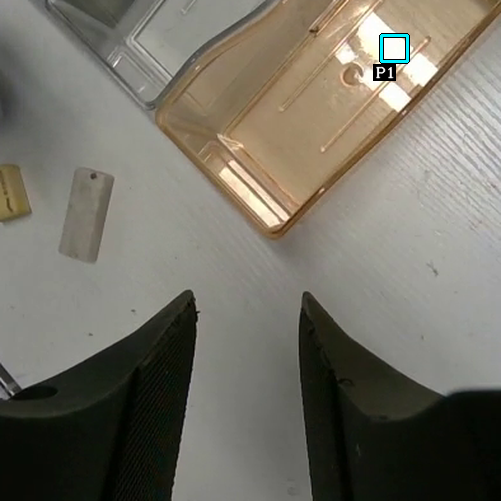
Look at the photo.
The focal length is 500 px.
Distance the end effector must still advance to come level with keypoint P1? 16.1 cm.
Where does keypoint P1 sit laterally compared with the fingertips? It comes to 7.1 cm right.
